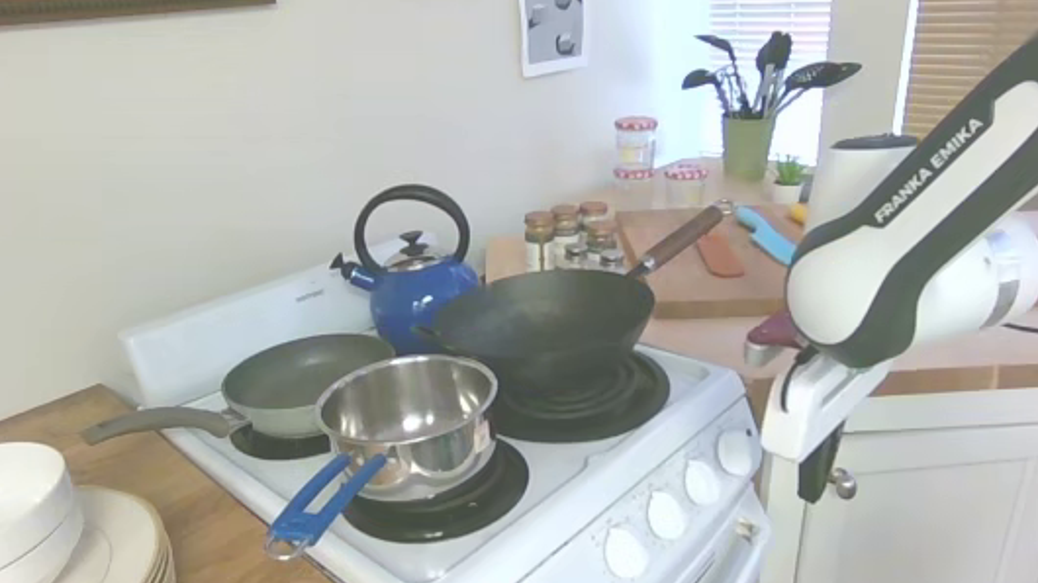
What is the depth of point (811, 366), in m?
0.63
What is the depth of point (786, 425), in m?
0.63
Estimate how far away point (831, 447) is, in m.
0.71
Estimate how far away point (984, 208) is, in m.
0.42
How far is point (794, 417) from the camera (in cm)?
62.0
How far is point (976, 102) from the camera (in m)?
0.42
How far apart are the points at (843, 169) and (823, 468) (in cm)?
28.7
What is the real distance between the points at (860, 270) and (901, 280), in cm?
2.5
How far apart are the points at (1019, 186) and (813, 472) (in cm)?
38.2
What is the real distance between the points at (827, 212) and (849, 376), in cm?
16.1
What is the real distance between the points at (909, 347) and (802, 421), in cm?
12.8
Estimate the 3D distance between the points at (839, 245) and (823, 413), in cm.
20.2
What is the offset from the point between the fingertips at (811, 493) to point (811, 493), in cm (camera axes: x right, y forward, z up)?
-0.5, -1.0, 0.3
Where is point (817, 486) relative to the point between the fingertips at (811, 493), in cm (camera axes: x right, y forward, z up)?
-0.3, -2.1, 1.3
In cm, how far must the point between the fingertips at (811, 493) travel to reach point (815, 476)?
3.4
